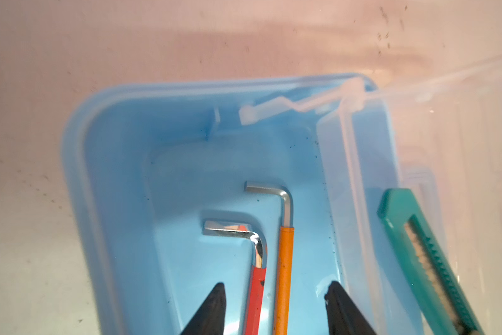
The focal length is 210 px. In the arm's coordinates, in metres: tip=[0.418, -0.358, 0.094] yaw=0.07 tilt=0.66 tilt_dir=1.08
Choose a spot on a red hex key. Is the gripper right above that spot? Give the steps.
Red hex key: at (256, 301)
Spot straight below the gripper: (236, 255)
Gap right in the picture ≈ 0.016 m
Gap up in the picture ≈ -0.033 m
Picture right, in the arm's axes = (cos(yaw), sin(yaw)) = (cos(0.07), sin(0.07)) = (0.998, 0.070)
Picture up, in the arm's axes = (-sin(yaw), cos(yaw)) = (-0.070, 0.998)
Move = gap right × picture right + gap up × picture up = 0.016 × (0.998, 0.070) + (-0.033) × (-0.070, 0.998) = (0.018, -0.032) m
Target = tip + move = (0.418, -0.358) + (0.018, -0.032) = (0.436, -0.390) m
Length of the move = √(0.018² + (-0.032)²) = 0.037 m
Lined up (within 0.02 m)? 0.037 ≥ 0.02, so no
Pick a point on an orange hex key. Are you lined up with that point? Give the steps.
Orange hex key: at (284, 268)
Spot straight below the gripper: (236, 255)
Gap right in the picture ≈ 0.038 m
Gap up in the picture ≈ -0.013 m
Picture right, in the arm's axes = (cos(yaw), sin(yaw)) = (cos(0.07), sin(0.07)) = (0.998, 0.070)
Picture up, in the arm's axes = (-sin(yaw), cos(yaw)) = (-0.070, 0.998)
Move = gap right × picture right + gap up × picture up = 0.038 × (0.998, 0.070) + (-0.013) × (-0.070, 0.998) = (0.039, -0.010) m
Target = tip + move = (0.418, -0.358) + (0.039, -0.010) = (0.457, -0.368) m
Length of the move = √(0.039² + (-0.010)²) = 0.040 m
Lined up (within 0.02 m)? 0.040 ≥ 0.02, so no
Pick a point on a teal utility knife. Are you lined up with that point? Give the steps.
Teal utility knife: at (429, 259)
Spot straight below the gripper: (236, 255)
Gap right in the picture ≈ 0.090 m
Gap up in the picture ≈ 0.009 m
Picture right, in the arm's axes = (cos(yaw), sin(yaw)) = (cos(0.07), sin(0.07)) = (0.998, 0.070)
Picture up, in the arm's axes = (-sin(yaw), cos(yaw)) = (-0.070, 0.998)
Move = gap right × picture right + gap up × picture up = 0.090 × (0.998, 0.070) + 0.009 × (-0.070, 0.998) = (0.089, 0.015) m
Target = tip + move = (0.418, -0.358) + (0.089, 0.015) = (0.507, -0.343) m
Length of the move = √(0.089² + 0.015²) = 0.090 m
Lined up (within 0.02 m)? 0.090 ≥ 0.02, so no
